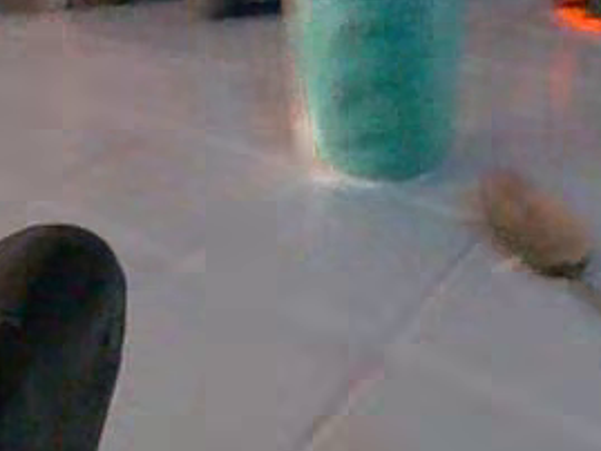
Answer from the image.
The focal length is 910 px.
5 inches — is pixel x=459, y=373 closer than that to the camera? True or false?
false
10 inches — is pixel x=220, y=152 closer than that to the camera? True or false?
false
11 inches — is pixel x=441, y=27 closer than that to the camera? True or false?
false
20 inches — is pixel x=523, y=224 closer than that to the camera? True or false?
true
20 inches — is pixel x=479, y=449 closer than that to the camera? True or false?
true
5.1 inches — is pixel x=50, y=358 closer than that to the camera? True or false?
true
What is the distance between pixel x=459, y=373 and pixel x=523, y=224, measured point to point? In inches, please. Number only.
3.5
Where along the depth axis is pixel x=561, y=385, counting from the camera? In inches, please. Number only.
11.0
